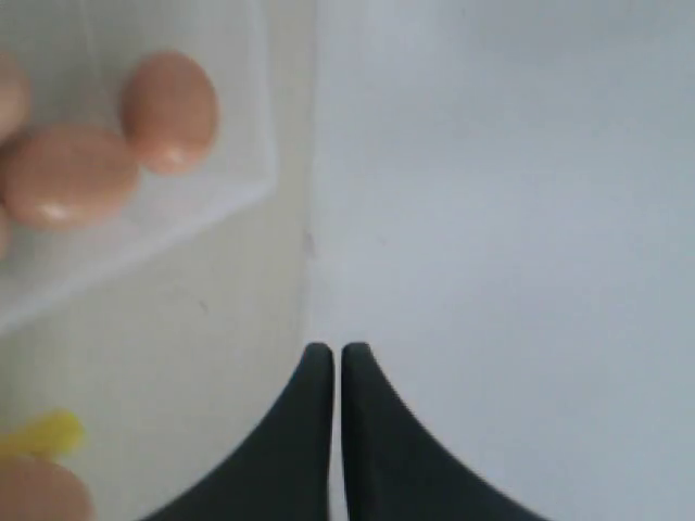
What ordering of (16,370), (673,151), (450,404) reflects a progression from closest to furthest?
(16,370) → (673,151) → (450,404)

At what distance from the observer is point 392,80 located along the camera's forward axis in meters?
0.393

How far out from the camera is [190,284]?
335 mm

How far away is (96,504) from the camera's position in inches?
11.57

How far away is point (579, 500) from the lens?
372 mm

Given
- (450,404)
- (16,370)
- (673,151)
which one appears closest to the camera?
(16,370)

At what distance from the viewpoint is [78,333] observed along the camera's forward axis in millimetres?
266

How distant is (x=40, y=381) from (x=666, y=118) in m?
0.361

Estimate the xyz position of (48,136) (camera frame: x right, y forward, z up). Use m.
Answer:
(-0.109, 0.198, 0.037)

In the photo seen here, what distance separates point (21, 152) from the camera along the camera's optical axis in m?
0.189

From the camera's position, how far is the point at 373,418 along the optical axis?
8.5cm

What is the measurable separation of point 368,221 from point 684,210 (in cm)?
20.7

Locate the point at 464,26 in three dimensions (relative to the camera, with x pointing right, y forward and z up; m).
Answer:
(0.080, 0.363, 0.143)

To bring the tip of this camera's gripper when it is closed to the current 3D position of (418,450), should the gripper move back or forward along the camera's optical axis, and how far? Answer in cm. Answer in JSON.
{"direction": "back", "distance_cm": 4.5}

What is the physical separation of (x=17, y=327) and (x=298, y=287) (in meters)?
0.243

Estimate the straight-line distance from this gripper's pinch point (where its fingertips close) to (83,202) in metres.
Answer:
0.139

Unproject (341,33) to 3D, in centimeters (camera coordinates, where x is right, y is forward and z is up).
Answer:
(-0.3, 40.7, 15.5)

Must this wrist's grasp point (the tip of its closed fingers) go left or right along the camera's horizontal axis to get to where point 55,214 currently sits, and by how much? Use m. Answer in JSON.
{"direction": "left", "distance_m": 0.105}

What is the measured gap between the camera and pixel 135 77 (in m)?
0.252

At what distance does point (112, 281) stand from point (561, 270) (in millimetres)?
274

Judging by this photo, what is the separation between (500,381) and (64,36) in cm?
33.7

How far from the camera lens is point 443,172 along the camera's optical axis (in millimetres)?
384

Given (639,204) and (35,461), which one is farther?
(639,204)

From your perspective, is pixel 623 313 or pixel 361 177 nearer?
pixel 623 313

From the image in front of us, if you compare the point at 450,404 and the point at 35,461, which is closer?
the point at 35,461

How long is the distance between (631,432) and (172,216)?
0.320 metres

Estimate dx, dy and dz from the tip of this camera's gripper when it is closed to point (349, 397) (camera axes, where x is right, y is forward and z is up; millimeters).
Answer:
(1, -25, 3)
